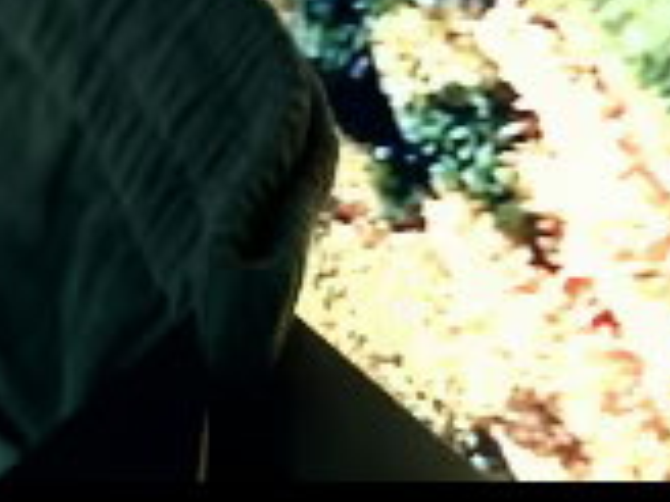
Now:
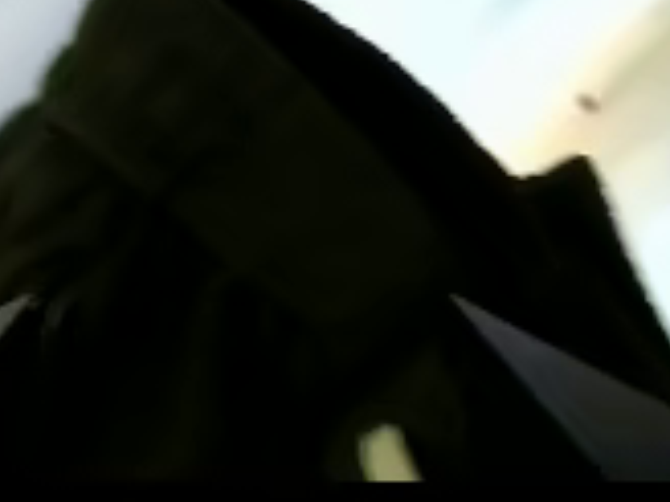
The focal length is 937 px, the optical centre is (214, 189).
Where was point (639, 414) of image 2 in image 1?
on the gripper
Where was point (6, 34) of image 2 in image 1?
out of view
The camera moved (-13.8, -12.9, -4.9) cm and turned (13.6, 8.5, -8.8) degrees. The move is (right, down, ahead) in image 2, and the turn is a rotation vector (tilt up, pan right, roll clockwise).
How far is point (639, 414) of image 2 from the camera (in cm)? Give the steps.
Same point in image 1: it moves with the camera, so can't triangulate
Depth ~ 13.9 cm
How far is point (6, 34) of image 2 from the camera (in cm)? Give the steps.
Same point in image 1: out of view, so can't triangulate
Depth ~ 47.9 cm
